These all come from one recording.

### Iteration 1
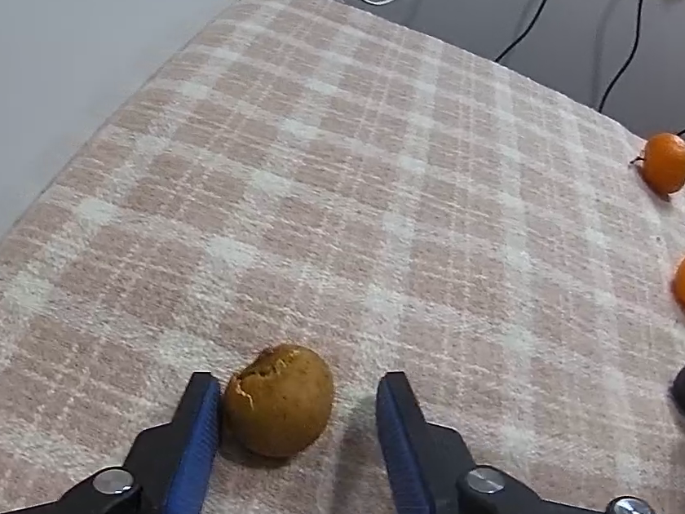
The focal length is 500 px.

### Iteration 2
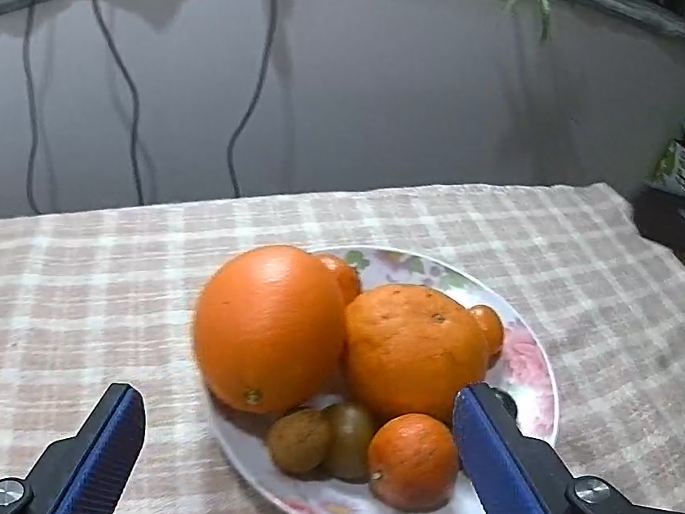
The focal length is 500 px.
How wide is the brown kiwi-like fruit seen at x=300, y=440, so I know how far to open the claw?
Approximately 2.6 cm.

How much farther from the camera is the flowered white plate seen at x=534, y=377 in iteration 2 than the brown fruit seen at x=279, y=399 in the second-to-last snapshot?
13.4 cm.

